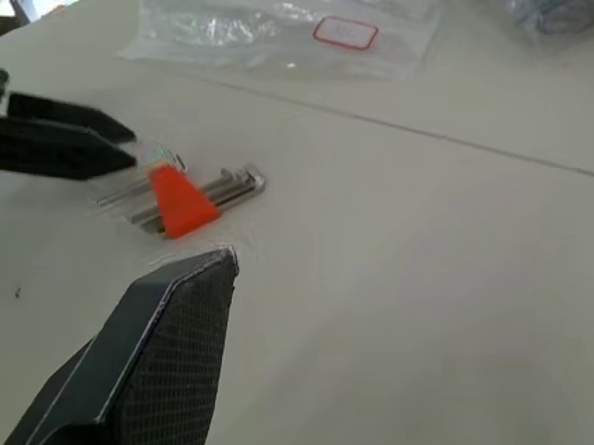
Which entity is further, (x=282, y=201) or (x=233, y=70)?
(x=233, y=70)

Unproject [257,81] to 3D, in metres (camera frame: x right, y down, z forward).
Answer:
(-0.031, -0.114, 0.452)

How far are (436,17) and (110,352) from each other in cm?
46.6

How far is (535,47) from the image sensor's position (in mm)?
404

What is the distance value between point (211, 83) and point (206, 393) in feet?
1.34

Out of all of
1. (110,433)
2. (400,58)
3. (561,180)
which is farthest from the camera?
(400,58)

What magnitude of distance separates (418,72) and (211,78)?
0.17 m

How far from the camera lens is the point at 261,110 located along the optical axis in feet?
1.37

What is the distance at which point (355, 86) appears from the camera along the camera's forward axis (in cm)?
41.5

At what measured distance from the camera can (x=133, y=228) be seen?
330mm

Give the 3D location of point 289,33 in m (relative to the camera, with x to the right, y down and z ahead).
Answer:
(-0.006, -0.166, 0.492)

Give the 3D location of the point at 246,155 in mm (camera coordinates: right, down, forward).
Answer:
(-33, -44, 371)

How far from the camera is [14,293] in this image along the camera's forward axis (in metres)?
0.30

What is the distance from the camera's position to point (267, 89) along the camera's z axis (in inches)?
17.33

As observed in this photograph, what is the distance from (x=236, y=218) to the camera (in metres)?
0.32

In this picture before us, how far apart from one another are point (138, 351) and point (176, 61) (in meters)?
0.47

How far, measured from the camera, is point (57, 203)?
363 millimetres

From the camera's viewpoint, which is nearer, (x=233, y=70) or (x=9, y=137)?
(x=9, y=137)

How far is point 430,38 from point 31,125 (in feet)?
0.99

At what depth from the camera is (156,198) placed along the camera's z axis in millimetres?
345

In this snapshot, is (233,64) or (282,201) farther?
(233,64)

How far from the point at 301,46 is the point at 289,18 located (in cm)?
4.9

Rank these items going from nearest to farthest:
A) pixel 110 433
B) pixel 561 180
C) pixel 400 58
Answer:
pixel 110 433 → pixel 561 180 → pixel 400 58
